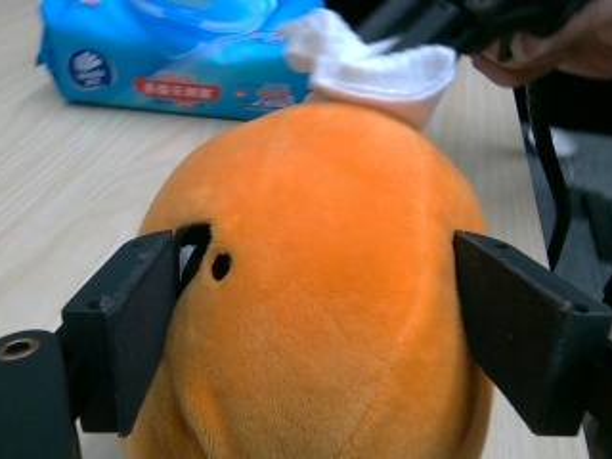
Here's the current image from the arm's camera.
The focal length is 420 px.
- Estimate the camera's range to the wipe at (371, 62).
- 0.123 meters
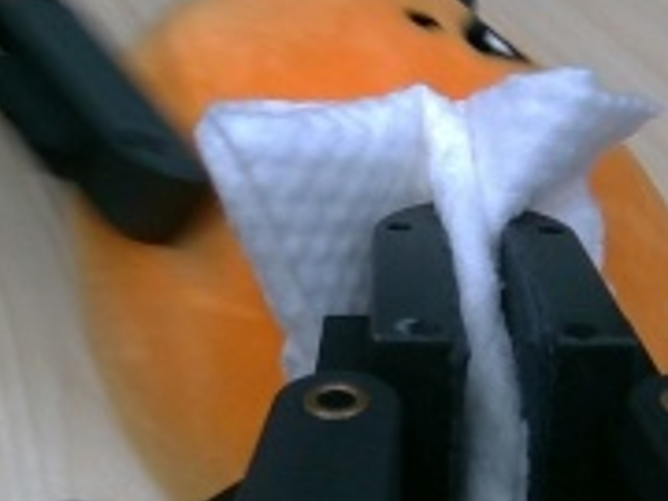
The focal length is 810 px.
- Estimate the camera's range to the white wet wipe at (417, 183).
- 0.108 meters
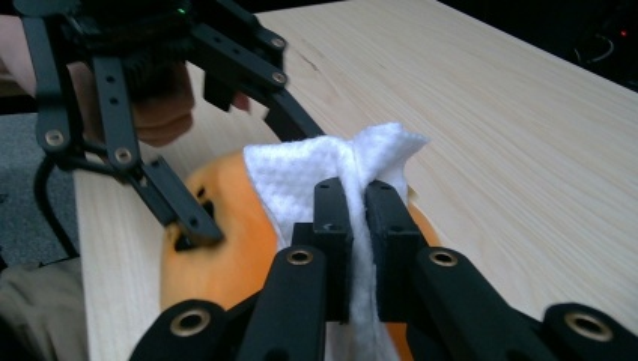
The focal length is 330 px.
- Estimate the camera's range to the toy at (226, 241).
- 0.105 meters
